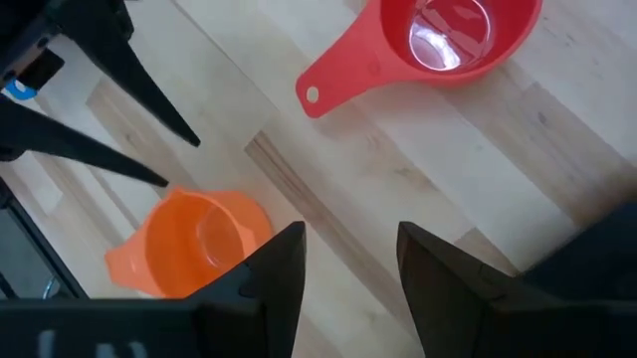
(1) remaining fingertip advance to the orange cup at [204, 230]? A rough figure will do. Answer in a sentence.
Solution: Counting only the direction the gripper points, the orange cup at [204, 230] is ahead of the jaw tips by 14 centimeters.
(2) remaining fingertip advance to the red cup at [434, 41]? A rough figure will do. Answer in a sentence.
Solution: Counting only the direction the gripper points, the red cup at [434, 41] is ahead of the jaw tips by 13 centimeters.
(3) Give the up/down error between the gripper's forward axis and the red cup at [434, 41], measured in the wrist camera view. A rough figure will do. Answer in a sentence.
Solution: In the wrist view, the vertical jog that puts the tool tip in line with the red cup at [434, 41] is 7 centimeters up.
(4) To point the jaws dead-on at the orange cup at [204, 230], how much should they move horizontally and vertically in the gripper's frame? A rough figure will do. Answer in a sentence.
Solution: The alignment correction needed for the orange cup at [204, 230] in the gripper's frame is 11 centimeters left and 8 centimeters down.
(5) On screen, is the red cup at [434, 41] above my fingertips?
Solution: Yes.
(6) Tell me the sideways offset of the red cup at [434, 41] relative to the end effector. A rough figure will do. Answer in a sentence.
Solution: Compared with the fingertips, the red cup at [434, 41] sits off to the side by 6 centimeters right.
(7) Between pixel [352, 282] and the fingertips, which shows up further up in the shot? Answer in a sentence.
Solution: In the shot, the fingertips appear further up.
